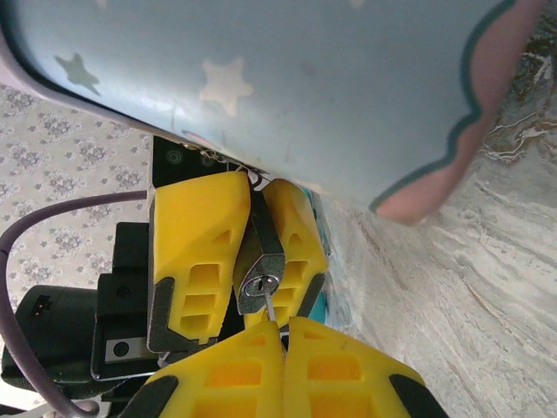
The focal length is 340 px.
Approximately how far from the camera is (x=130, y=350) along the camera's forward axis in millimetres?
145

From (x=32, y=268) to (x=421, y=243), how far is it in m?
0.75

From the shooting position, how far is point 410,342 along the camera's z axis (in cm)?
25.8

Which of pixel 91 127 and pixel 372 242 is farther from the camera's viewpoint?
pixel 91 127

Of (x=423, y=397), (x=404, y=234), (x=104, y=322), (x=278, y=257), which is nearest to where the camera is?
(x=423, y=397)

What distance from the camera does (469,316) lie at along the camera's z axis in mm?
182

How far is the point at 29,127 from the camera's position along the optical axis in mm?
671

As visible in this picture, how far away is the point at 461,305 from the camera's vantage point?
188mm

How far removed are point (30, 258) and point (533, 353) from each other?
80.6 centimetres

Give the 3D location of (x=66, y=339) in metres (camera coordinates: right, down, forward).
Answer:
(-0.121, 0.074, 0.191)

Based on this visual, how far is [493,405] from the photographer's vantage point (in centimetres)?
16.9

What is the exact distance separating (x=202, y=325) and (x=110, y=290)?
0.05 m

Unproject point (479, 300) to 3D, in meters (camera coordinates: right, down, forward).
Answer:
(0.102, 0.046, 0.172)

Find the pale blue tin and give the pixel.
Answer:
(305, 87)

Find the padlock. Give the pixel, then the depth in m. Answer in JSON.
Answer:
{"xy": [259, 270], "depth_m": 0.103}

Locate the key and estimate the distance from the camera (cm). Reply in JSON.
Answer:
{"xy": [271, 309], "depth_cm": 11.5}

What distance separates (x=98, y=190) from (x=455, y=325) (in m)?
0.68

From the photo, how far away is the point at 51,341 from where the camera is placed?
0.19m

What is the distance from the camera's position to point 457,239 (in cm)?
18.6

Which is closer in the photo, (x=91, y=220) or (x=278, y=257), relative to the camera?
(x=278, y=257)
